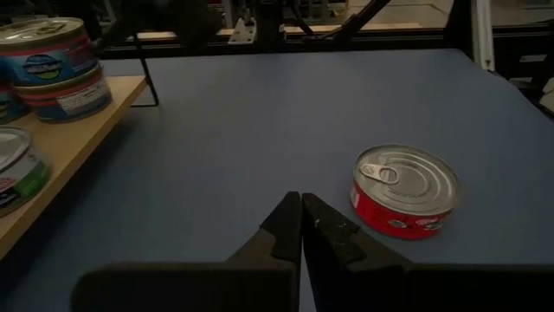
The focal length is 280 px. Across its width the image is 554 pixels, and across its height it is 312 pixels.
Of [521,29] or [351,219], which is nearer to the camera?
[351,219]

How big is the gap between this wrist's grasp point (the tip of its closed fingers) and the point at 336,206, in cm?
15.5

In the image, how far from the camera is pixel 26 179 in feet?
0.688

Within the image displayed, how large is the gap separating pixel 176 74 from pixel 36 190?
1.095 ft

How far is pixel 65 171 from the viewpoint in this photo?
24.4 cm

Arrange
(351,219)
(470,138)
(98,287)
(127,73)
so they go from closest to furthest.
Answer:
(98,287) → (351,219) → (470,138) → (127,73)

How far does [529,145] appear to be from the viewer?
1.027ft

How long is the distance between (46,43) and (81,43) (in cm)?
3.1

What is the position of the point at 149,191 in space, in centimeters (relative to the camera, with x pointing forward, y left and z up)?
(27.9, 12.9, -3.3)

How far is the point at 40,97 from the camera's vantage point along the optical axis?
10.92 inches

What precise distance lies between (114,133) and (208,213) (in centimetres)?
19.9

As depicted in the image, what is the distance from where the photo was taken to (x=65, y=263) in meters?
0.221

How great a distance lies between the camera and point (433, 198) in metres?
0.222

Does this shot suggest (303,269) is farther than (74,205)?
No

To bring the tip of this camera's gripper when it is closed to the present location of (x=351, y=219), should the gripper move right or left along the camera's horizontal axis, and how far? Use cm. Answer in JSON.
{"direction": "right", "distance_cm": 5.4}

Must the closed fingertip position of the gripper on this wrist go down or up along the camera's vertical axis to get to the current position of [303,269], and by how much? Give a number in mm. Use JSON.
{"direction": "down", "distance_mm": 65}

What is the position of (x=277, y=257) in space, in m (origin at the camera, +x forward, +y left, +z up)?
(0.060, 0.000, -0.021)

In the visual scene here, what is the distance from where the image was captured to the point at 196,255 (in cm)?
22.3

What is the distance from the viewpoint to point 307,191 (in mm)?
272

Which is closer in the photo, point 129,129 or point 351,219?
point 351,219

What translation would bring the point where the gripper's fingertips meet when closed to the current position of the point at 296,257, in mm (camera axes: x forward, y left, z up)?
(-49, 6, -2)

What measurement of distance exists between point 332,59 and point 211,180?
0.358m

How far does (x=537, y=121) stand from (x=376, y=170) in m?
0.263

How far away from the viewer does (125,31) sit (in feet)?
0.795

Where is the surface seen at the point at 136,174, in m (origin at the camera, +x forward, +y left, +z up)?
(0.300, 0.153, -0.017)

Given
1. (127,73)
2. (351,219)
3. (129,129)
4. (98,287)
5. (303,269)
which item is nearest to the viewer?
(98,287)

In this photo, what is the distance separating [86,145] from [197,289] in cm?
29.4
